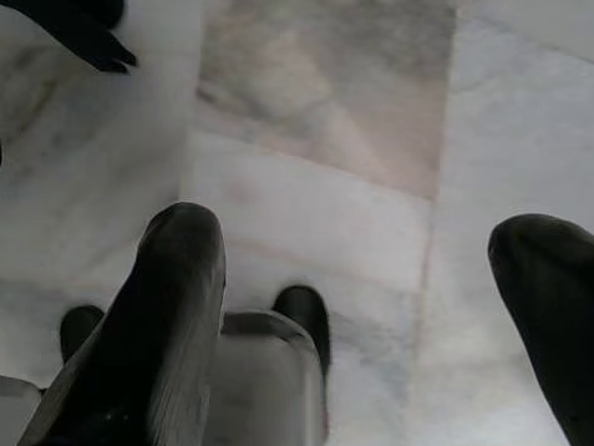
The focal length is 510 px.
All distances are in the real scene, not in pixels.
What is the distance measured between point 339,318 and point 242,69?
0.312 meters

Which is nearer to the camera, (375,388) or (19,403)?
(19,403)

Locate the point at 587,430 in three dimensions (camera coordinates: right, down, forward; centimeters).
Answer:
(4.3, 3.1, 7.7)

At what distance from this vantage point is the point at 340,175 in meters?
0.582

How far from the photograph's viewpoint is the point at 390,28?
580mm

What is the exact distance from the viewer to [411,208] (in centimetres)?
58.2

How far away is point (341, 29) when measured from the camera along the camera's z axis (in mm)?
581

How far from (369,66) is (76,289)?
17.02 inches

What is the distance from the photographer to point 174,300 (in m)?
0.067

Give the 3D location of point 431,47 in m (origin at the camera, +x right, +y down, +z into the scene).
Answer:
(0.156, -0.203, 0.580)

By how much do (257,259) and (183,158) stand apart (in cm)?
14.7

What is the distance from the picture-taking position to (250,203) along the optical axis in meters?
0.583

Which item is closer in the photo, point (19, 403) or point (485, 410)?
point (19, 403)

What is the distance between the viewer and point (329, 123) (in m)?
0.582

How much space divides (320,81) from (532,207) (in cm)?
28.4

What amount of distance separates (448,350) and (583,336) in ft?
1.784

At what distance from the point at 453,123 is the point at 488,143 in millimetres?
46

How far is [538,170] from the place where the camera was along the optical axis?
0.581 m

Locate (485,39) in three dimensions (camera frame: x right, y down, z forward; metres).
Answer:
(0.218, -0.213, 0.579)

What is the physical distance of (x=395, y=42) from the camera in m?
0.580
